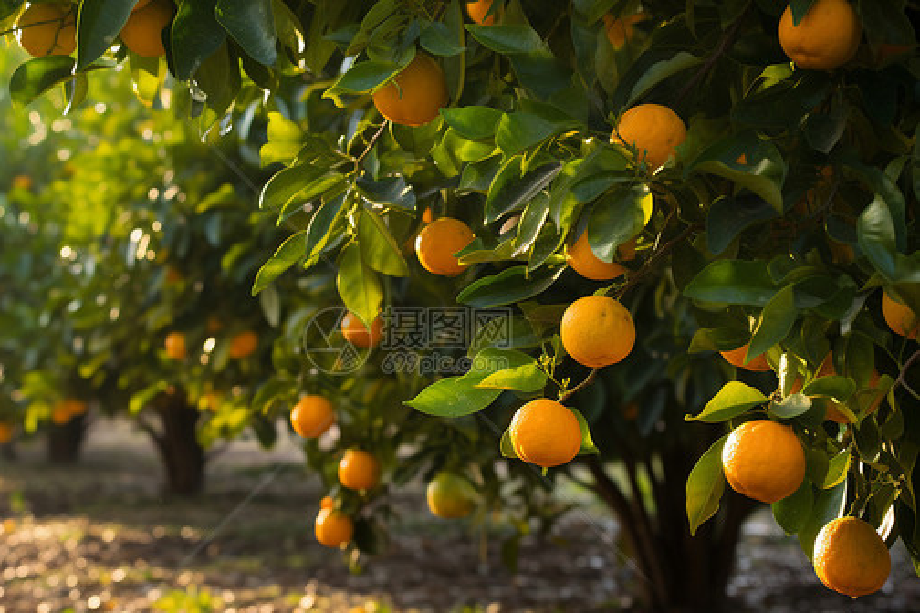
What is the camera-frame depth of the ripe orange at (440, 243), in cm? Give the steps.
Edges: (415, 239), (474, 239)
Real size parallel to the image plane ≈ 5.6 cm
Size in the image = 474 - 415 = 59 px
Focal length ≈ 2880 px
Depth = focal length × real size / size in the image = 2880 × 5.6 / 59 = 273.4 cm
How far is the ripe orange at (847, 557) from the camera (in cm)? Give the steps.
Edges: (853, 516), (853, 598)
Real size parallel to the image plane ≈ 7.2 cm
Size in the image = 598 - 516 = 82 px
Depth = focal length × real size / size in the image = 2880 × 7.2 / 82 = 252.9 cm
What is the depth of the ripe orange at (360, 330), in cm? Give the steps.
Edges: (340, 329), (383, 329)
Real size parallel to the image plane ≈ 4.6 cm
Size in the image = 383 - 340 = 43 px
Depth = focal length × real size / size in the image = 2880 × 4.6 / 43 = 308.1 cm
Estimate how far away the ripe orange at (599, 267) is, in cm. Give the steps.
Edges: (566, 255), (635, 255)
Real size parallel to the image plane ≈ 6.1 cm
Size in the image = 635 - 566 = 69 px
Depth = focal length × real size / size in the image = 2880 × 6.1 / 69 = 254.6 cm
